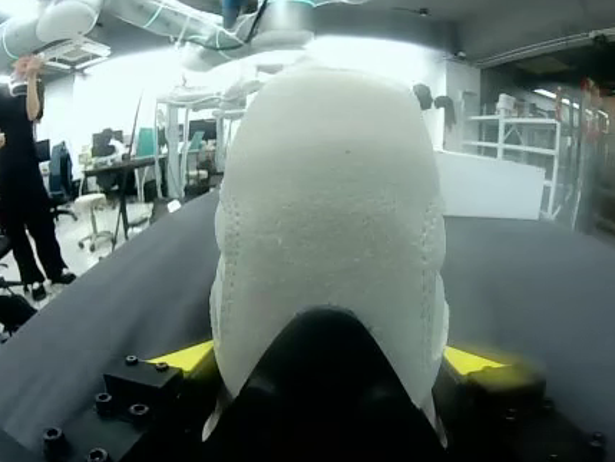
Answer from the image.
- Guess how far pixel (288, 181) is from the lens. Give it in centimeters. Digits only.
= 7.7
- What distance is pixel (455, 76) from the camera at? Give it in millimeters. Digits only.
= 4294
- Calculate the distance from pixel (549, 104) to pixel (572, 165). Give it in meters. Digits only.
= 2.483
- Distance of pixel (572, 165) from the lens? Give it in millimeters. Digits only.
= 2324
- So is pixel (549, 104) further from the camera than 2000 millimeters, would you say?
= yes
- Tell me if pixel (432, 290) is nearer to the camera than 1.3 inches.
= no
